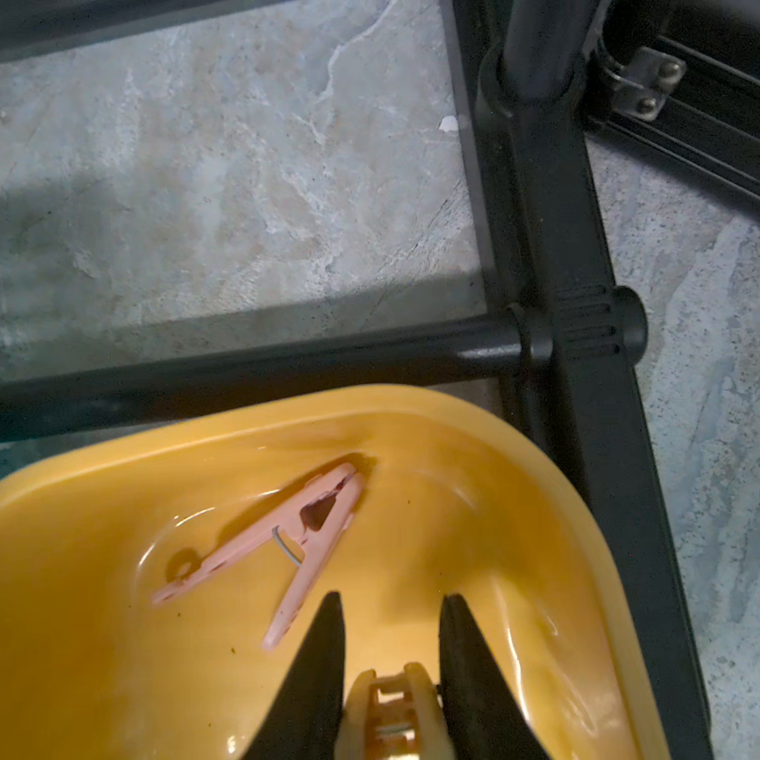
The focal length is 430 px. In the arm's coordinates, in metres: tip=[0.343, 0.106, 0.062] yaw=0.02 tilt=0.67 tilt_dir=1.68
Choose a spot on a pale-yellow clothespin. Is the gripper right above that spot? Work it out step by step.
Pale-yellow clothespin: pixel (390, 714)
Spot straight below the gripper: (399, 572)
Error right in the picture ≈ 0.001 m
Error up in the picture ≈ -0.009 m
Picture right, in the arm's axes = (cos(yaw), sin(yaw)) = (cos(0.02), sin(0.02)) = (1.000, 0.020)
Picture up, in the arm's axes = (-sin(yaw), cos(yaw)) = (-0.020, 1.000)
Move = error right × picture right + error up × picture up = 0.001 × (1.000, 0.020) + (-0.009) × (-0.020, 1.000) = (0.001, -0.009) m
Goal = tip + move = (0.343, 0.106) + (0.001, -0.009) = (0.344, 0.097) m
Length of the move = √(0.001² + (-0.009)²) = 0.009 m
Lined up (within 0.02 m)? 0.009 < 0.02, so yes
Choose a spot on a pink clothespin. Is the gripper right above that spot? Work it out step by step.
Pink clothespin: pixel (228, 558)
Spot straight below the gripper: (399, 572)
Error right in the picture ≈ -0.058 m
Error up in the picture ≈ 0.002 m
Picture right, in the arm's axes = (cos(yaw), sin(yaw)) = (cos(0.02), sin(0.02)) = (1.000, 0.020)
Picture up, in the arm's axes = (-sin(yaw), cos(yaw)) = (-0.020, 1.000)
Move = error right × picture right + error up × picture up = -0.058 × (1.000, 0.020) + 0.002 × (-0.020, 1.000) = (-0.058, 0.001) m
Goal = tip + move = (0.343, 0.106) + (-0.058, 0.001) = (0.285, 0.107) m
Length of the move = √((-0.058)² + 0.001²) = 0.058 m
Lined up (within 0.02 m)? 0.058 ≥ 0.02, so no
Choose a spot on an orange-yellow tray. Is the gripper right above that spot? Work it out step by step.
Orange-yellow tray: pixel (32, 625)
Spot straight below the gripper: (399, 572)
Error right in the picture ≈ -0.104 m
Error up in the picture ≈ -0.011 m
Picture right, in the arm's axes = (cos(yaw), sin(yaw)) = (cos(0.02), sin(0.02)) = (1.000, 0.020)
Picture up, in the arm's axes = (-sin(yaw), cos(yaw)) = (-0.020, 1.000)
Move = error right × picture right + error up × picture up = -0.104 × (1.000, 0.020) + (-0.011) × (-0.020, 1.000) = (-0.104, -0.013) m
Goal = tip + move = (0.343, 0.106) + (-0.104, -0.013) = (0.239, 0.093) m
Length of the move = √((-0.104)² + (-0.013)²) = 0.105 m
Lined up (within 0.02 m)? 0.105 ≥ 0.02, so no
